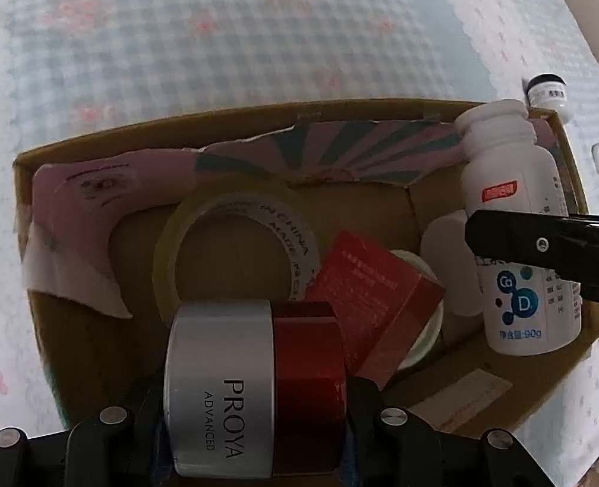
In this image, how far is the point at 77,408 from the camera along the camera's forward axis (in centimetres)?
9.5

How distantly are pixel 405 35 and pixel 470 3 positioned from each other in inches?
7.32

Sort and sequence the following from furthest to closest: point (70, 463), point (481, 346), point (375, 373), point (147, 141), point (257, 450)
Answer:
point (481, 346) > point (375, 373) > point (147, 141) > point (257, 450) > point (70, 463)

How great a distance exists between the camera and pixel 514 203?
13.9cm

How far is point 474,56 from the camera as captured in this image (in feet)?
1.050

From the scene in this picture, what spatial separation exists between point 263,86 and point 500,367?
0.233 meters

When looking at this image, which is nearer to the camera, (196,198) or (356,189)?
(196,198)

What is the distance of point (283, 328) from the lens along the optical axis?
92 mm

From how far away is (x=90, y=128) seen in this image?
0.173 meters

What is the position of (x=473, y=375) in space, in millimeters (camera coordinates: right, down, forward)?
(111, 80, 201)

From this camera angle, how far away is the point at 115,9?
0.624ft

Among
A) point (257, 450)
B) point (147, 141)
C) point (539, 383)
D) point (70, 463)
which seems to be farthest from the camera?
point (539, 383)

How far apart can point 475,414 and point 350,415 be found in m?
0.121

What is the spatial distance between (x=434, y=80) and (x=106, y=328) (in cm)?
30.5

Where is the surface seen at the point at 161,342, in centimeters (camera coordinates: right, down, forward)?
(-7.1, 5.1, 17.5)

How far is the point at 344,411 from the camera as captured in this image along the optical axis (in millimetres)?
84

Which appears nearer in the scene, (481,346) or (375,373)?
(375,373)

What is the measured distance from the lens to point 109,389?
12.5cm

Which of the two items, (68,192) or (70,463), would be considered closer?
(70,463)

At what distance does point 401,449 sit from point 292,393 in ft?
0.097

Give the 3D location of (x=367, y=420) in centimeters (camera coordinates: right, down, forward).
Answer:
(1.8, 4.3, 8.2)

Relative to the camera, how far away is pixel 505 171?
0.140m

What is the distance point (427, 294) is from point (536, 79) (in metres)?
0.375
